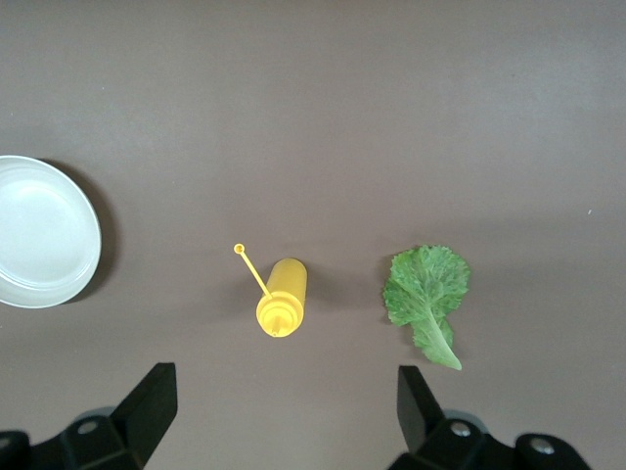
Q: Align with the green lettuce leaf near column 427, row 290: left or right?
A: right
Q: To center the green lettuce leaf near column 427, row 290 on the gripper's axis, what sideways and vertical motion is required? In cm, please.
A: right by 16.1, down by 4.9
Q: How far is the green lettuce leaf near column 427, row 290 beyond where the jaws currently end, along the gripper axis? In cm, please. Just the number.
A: 32.6
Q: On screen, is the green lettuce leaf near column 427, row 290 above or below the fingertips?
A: above
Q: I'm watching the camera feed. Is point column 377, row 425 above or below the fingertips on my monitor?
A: below
